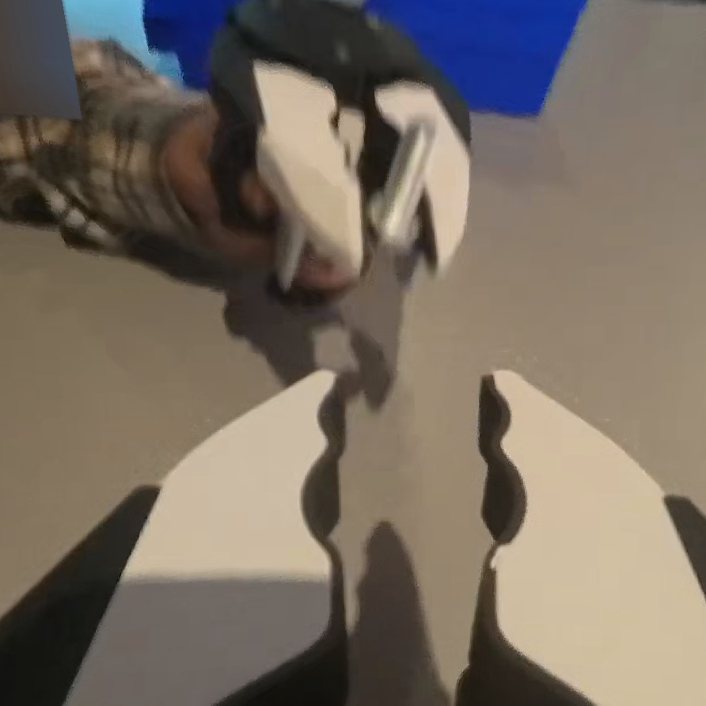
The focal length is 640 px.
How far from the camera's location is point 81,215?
14.32 inches

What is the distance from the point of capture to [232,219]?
290mm

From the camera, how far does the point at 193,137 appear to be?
0.964 feet

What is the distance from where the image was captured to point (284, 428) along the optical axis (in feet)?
0.351

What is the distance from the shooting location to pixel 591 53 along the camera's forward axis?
0.596 meters

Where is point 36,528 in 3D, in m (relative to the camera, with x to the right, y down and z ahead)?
(-0.125, 0.074, 0.265)

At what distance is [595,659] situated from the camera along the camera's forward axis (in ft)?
0.208

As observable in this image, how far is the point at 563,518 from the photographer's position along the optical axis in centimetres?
8.4

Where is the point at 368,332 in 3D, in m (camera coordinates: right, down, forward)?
(0.012, -0.008, 0.348)

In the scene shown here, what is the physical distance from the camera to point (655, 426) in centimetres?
31.1

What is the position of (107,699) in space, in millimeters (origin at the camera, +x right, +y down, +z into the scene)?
(-24, 36, 64)

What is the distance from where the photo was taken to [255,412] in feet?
0.368
